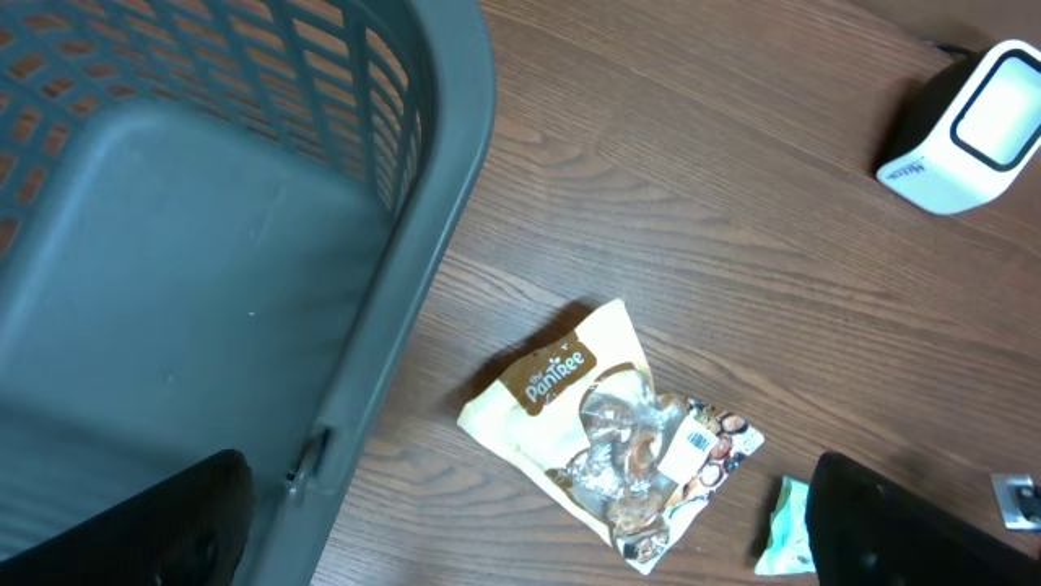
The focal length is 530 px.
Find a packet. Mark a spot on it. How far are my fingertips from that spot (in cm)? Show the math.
Where the fingertips would meet: pixel (518, 481), depth: about 9.5 cm
Packet: pixel (627, 450), depth: about 41.6 cm
Ahead = object depth - fingertip depth = 41.6 - 9.5 = 32.1 cm
Right of the fingertips: about 8.2 cm
Down from the fingertips: about 8.8 cm
Distance = sqrt(ahead^2 + right^2 + down^2) = sqrt(32.1^2 + 8.2^2 + 8.8^2) = 34.3 cm
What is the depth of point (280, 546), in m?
0.151
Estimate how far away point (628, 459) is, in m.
0.416
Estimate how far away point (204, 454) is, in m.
0.384
